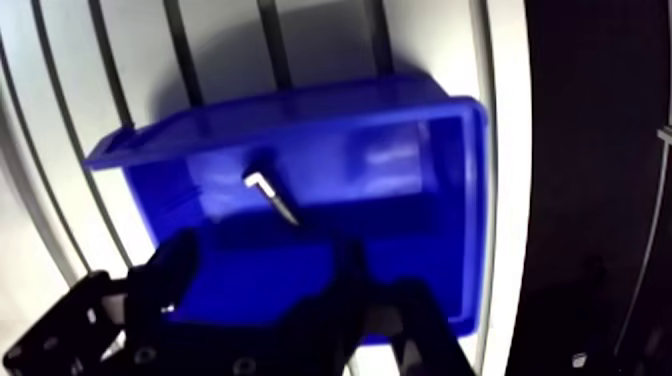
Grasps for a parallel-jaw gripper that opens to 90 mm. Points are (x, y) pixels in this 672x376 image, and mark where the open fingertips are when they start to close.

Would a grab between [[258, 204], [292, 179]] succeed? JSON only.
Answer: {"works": true}

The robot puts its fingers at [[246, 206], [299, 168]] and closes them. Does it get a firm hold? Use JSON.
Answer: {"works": true}

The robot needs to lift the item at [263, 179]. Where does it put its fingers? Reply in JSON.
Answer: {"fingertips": [[256, 208], [298, 183]]}

